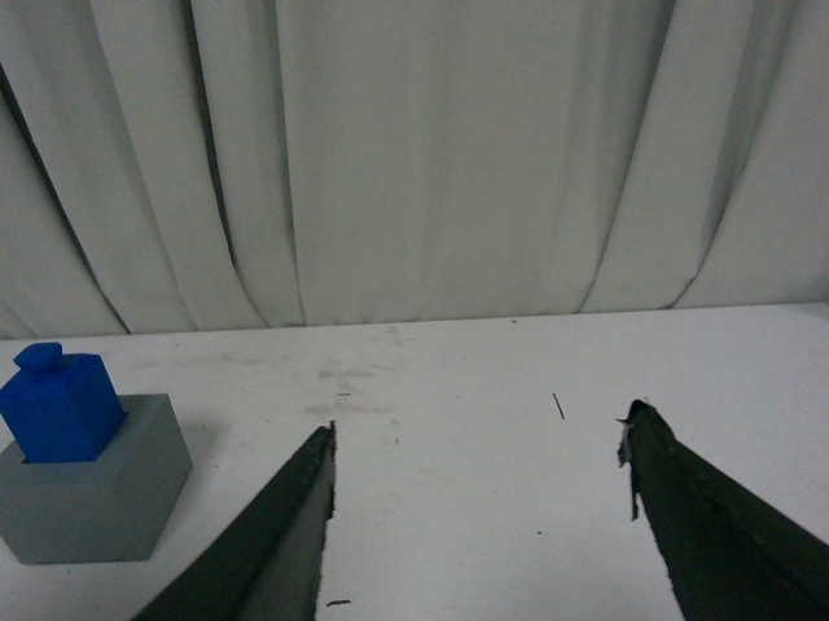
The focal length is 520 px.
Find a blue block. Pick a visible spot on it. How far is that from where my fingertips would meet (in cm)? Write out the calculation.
Where the fingertips would meet: pixel (455, 432), depth ≈ 10.0 cm
Blue block: pixel (61, 410), depth ≈ 31.8 cm
Forward = object depth - fingertip depth = 31.8 - 10.0 = 21.8 cm
Right of the fingertips ≈ -22.8 cm
Down from the fingertips ≈ 3.6 cm
Total distance = √(forward² + right² + down²) = √(21.8² + (-22.8)² + 3.6²) = 31.7 cm
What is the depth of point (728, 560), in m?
0.071
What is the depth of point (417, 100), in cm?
47.3
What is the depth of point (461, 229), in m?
0.554
